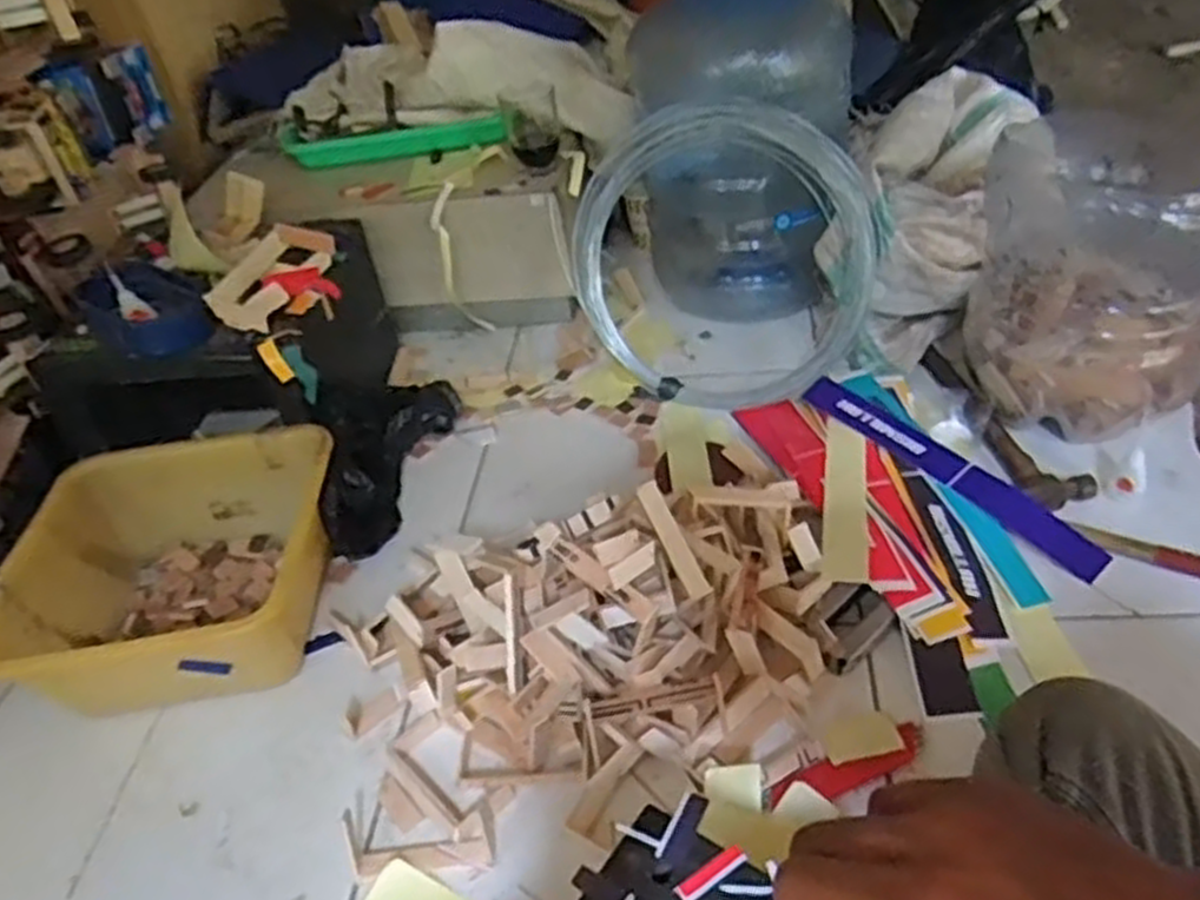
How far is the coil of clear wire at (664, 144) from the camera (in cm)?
105.6
